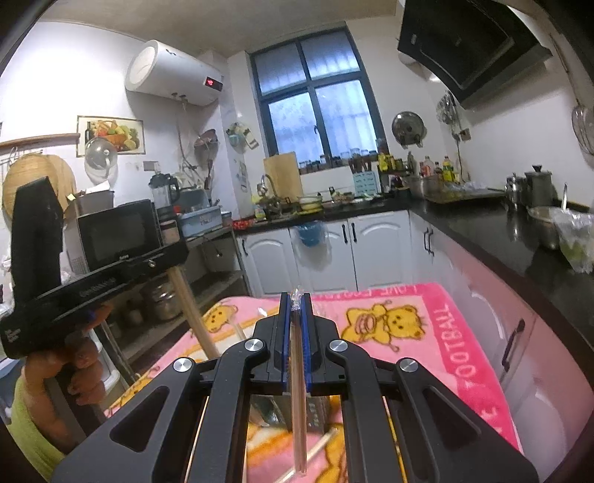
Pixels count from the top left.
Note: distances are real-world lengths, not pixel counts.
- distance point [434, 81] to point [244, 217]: 2.1 meters
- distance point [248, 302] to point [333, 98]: 2.0 meters
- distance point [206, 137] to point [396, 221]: 1.7 meters
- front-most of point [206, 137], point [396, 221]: Point [396, 221]
